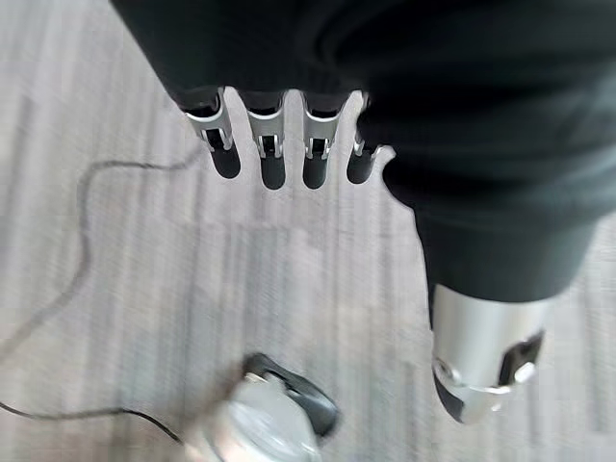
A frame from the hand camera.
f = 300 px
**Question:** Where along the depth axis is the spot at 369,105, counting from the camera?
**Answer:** 0.066 meters.

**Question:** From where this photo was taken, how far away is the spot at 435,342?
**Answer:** 0.086 meters.

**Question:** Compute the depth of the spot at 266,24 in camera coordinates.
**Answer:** 0.061 meters.

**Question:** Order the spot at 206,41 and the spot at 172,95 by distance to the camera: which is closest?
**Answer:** The spot at 206,41.

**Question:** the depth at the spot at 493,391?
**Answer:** 0.080 meters.

